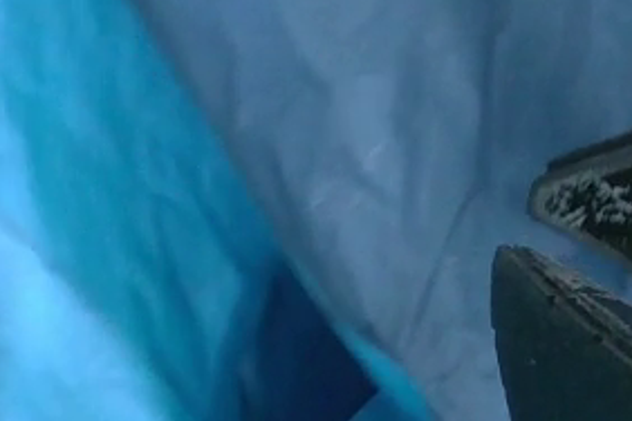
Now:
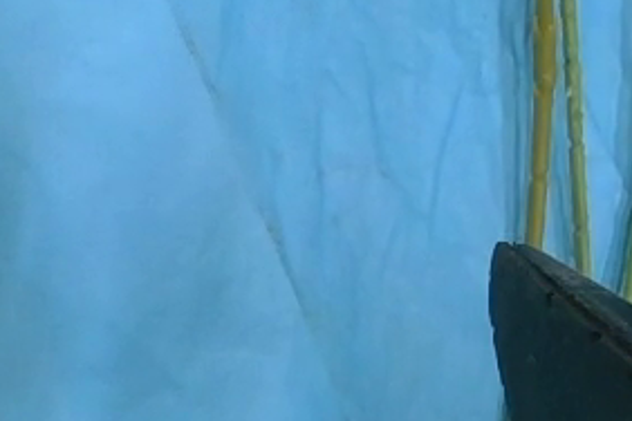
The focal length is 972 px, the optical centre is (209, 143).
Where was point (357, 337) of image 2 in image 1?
[67, 154]
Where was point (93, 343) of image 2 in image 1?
out of view
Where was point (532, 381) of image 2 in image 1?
on the gripper
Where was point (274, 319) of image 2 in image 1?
out of view
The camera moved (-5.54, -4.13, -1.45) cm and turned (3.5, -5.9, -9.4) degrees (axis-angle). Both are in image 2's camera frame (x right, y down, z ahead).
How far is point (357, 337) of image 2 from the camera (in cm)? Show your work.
Match in image 1: (67, 154)
Lens distortion: small
With the camera's turn undone = (67, 154) rotated by (-3.5, 5.9, 9.4) degrees = (163, 198)
Parallax in x = 163 − 357 = -194 px
Pixels from centre = 163 − 209 = -46 px
Depth = (focal length × move right − pixels from centre × move ahead) ÷ parallax = (972 × (-5.54) − (-46) × (-1.45)) ÷ (-194) = (-5384.88 − 66.7) ÷ (-194) = -5451.58 ÷ (-194) = 28.1 cm
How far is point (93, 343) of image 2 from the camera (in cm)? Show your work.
Match in image 1: out of view, so can't triangulate
Estimated depth ≈ 25.1 cm
